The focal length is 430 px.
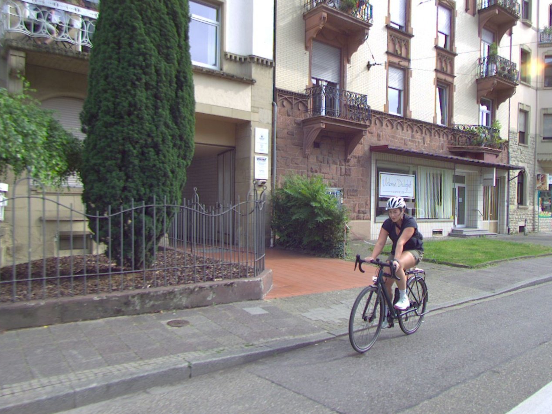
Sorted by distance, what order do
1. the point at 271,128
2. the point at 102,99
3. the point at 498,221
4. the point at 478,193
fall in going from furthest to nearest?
the point at 498,221
the point at 478,193
the point at 271,128
the point at 102,99

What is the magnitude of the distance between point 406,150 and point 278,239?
22.6 feet

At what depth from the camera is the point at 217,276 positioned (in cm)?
655

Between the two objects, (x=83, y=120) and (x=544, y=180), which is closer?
(x=83, y=120)

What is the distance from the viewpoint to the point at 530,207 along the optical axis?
2521cm

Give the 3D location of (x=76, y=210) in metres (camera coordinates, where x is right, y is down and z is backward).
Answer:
(-2.38, 0.04, -5.22)

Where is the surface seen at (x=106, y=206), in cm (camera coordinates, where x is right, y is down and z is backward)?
(-217, 0, -559)

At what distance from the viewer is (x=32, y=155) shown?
17.6 ft

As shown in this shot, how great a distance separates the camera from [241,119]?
13.7m

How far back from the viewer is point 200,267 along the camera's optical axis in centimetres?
717

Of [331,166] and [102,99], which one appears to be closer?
[102,99]

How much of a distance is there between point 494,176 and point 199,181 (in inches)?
578

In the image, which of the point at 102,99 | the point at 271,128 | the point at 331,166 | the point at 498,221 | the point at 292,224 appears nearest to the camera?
the point at 102,99

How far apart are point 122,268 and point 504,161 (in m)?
20.3

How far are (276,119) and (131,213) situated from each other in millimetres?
8900

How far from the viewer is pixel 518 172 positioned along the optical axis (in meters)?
24.3

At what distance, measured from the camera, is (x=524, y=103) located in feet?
80.8

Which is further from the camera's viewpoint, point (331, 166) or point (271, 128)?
point (331, 166)

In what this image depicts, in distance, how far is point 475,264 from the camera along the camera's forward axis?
421 inches

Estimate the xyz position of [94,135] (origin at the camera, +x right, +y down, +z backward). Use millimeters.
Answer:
(-2497, -944, -6012)

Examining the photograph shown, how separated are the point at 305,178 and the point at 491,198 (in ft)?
50.0

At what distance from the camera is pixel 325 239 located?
39.3 feet

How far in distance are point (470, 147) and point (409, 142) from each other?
4.02 meters
